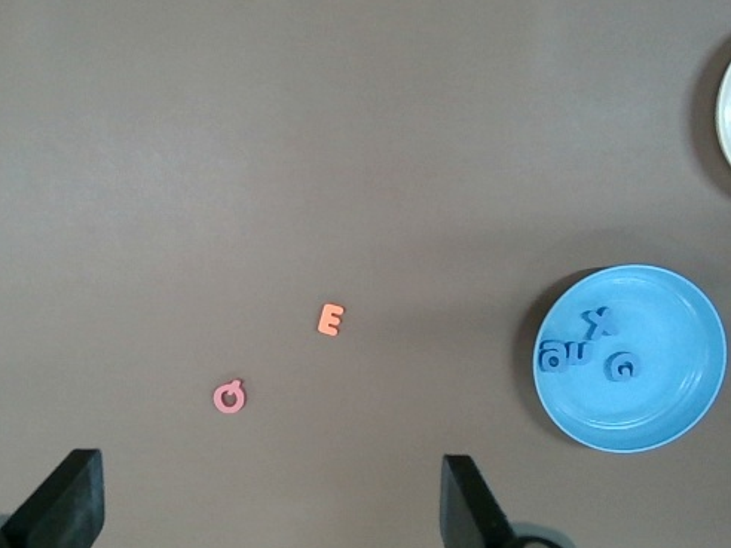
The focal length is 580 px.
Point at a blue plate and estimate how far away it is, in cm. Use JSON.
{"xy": [629, 361], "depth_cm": 60.3}
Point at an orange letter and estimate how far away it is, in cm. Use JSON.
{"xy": [329, 321], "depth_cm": 60.9}
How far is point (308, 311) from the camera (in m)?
0.616
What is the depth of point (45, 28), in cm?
59.1
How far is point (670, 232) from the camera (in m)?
0.600
